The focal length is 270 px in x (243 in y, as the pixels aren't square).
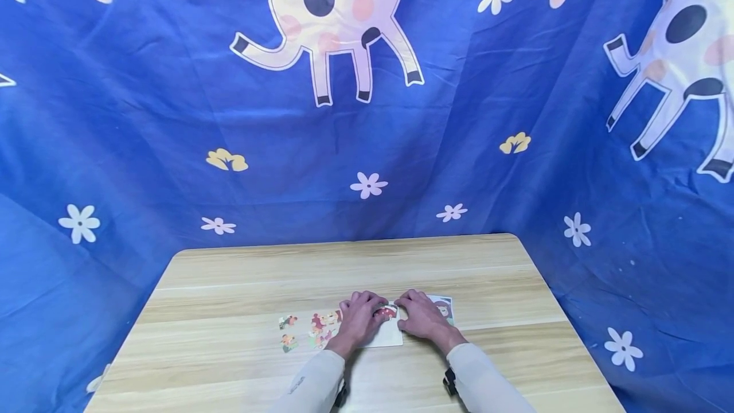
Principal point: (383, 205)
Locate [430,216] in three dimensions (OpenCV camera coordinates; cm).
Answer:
(13.2, 3.4, 76.6)

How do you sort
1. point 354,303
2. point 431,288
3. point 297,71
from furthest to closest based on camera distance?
point 431,288 → point 354,303 → point 297,71

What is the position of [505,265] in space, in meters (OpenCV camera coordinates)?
(0.350, 0.192, 0.780)

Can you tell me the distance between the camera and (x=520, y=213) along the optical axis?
788 millimetres

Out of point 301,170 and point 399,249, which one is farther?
point 399,249

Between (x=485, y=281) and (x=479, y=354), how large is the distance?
0.29m

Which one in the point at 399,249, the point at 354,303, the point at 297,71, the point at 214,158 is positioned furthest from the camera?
the point at 399,249

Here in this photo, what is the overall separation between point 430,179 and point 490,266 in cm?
34.6

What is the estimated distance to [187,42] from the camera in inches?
14.32

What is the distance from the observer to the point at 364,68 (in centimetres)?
45.4

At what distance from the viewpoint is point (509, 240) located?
863 millimetres

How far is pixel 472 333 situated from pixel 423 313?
0.550 ft

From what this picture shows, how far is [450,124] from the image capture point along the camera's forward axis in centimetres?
53.1

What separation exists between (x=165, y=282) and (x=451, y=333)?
0.69 metres

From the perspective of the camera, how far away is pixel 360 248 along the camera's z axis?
2.635ft

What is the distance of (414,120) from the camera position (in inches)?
20.06

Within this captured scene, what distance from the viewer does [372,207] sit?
68.4cm

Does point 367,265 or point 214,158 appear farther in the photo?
point 367,265

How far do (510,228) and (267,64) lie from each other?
0.79m

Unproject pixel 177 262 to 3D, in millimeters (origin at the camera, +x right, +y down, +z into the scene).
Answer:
(-537, 164, 703)

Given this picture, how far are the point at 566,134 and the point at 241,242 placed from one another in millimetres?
852

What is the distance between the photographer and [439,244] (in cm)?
83.5

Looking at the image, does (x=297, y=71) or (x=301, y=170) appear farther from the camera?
(x=301, y=170)
